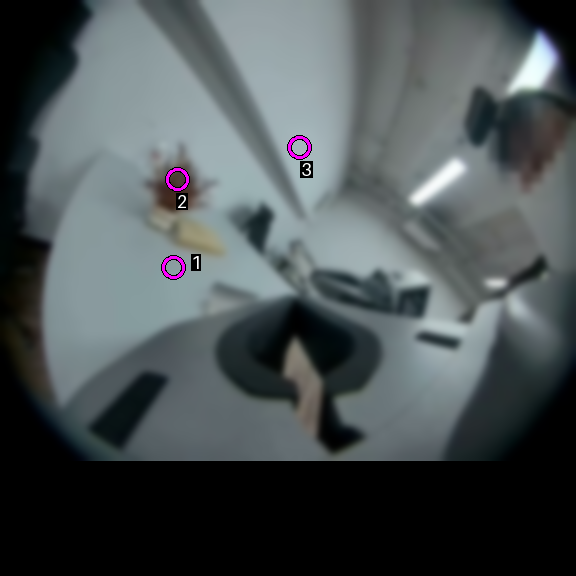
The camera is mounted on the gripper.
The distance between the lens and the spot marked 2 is 314 mm.
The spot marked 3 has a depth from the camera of 1213 mm.
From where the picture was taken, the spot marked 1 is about 303 mm away.
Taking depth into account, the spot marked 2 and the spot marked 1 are 252 mm apart.
